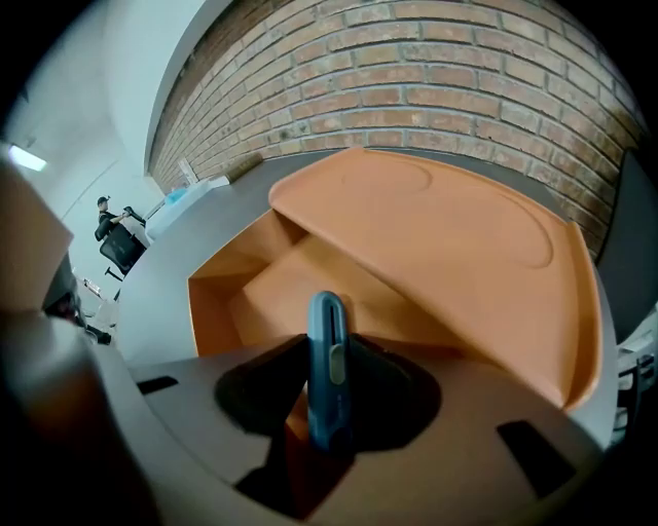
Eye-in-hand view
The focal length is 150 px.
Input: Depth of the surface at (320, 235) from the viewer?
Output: 9.6 cm.
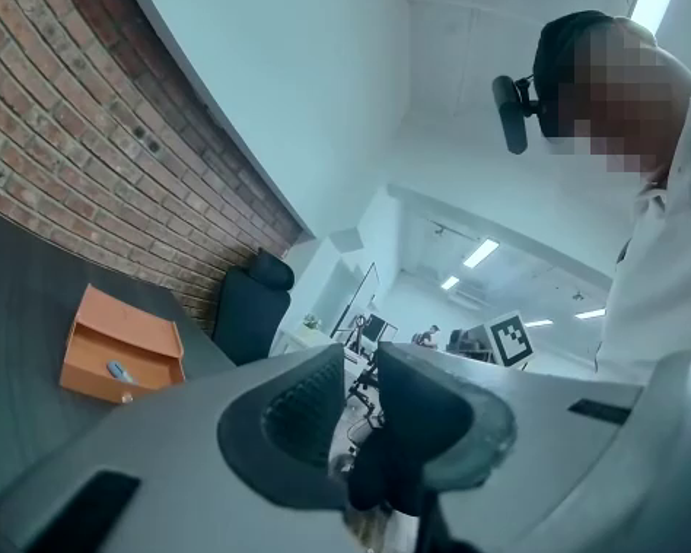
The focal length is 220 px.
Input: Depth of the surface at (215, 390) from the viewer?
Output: 7.1 cm.
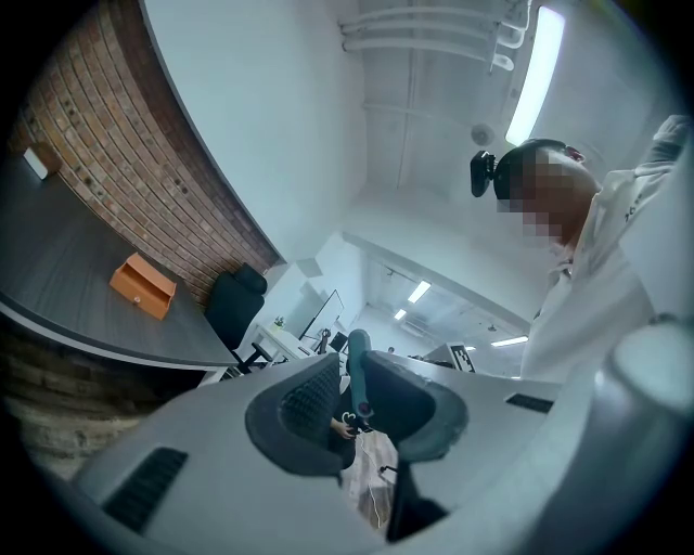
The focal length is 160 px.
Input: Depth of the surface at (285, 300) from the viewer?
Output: 179.7 cm.
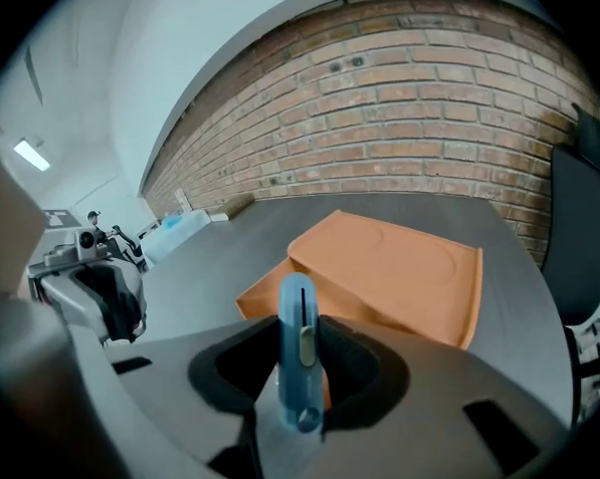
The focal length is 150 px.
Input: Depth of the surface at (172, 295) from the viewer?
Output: 33.8 cm.
